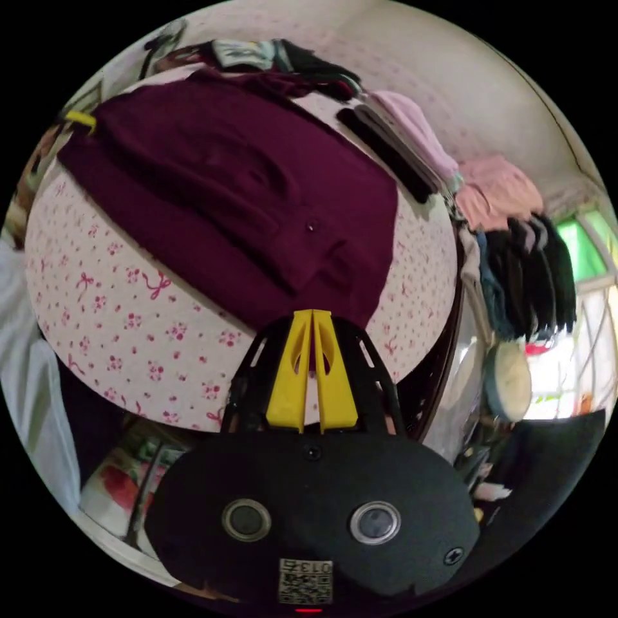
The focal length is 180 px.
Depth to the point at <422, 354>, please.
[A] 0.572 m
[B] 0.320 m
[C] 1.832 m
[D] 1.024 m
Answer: [B]
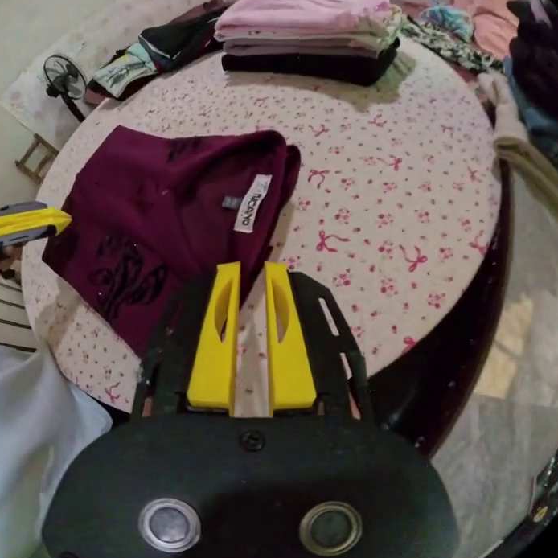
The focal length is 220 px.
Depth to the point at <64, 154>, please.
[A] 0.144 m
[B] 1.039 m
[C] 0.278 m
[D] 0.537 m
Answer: [D]
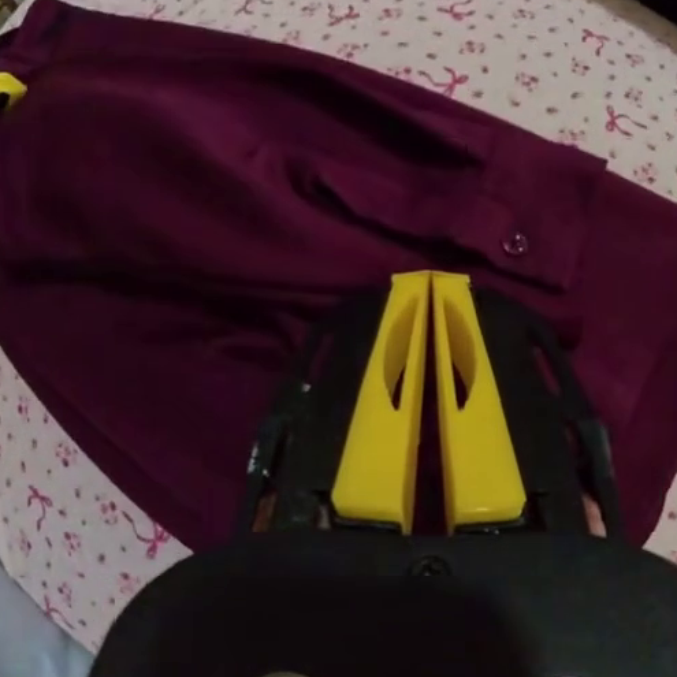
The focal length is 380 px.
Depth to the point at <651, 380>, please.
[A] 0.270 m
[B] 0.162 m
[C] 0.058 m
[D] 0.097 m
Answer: [B]
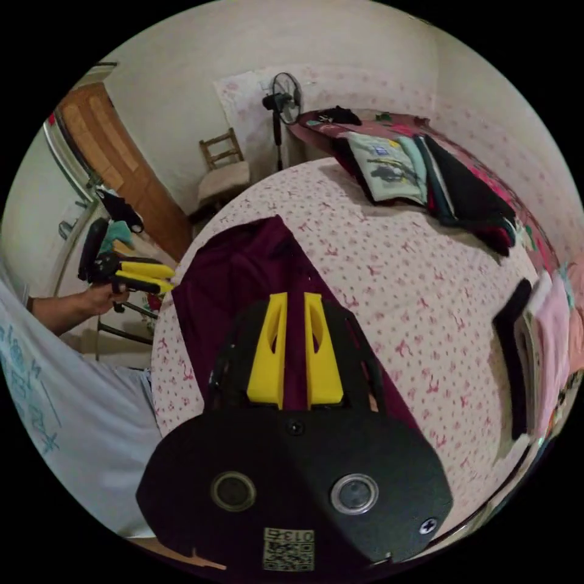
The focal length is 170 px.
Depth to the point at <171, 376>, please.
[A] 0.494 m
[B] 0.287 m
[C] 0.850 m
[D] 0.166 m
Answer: [B]
